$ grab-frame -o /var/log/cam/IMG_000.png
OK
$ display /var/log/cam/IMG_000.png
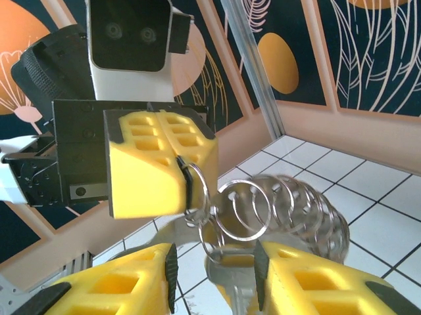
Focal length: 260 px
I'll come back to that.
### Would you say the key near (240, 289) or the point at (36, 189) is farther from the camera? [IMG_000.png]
the point at (36, 189)

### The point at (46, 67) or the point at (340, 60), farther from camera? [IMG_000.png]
the point at (340, 60)

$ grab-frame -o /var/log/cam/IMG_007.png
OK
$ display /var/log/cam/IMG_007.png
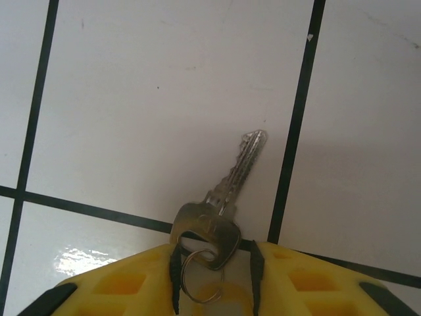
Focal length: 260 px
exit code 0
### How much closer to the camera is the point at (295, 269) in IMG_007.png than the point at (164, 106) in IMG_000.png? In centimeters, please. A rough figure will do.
8 centimeters

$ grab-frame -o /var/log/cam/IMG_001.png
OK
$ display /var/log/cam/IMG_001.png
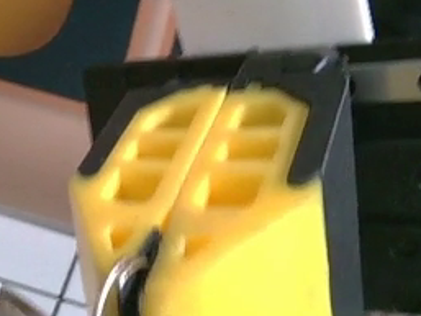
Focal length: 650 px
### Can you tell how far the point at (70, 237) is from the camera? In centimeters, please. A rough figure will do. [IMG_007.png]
10 centimeters

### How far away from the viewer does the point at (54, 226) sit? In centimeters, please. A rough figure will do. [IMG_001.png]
67 centimeters

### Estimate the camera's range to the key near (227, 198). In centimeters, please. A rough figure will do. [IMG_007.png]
9 centimeters

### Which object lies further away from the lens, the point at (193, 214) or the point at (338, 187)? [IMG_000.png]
the point at (338, 187)

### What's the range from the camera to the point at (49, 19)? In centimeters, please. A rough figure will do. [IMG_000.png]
59 centimeters

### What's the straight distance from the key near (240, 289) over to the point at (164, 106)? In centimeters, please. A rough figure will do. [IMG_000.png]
11 centimeters

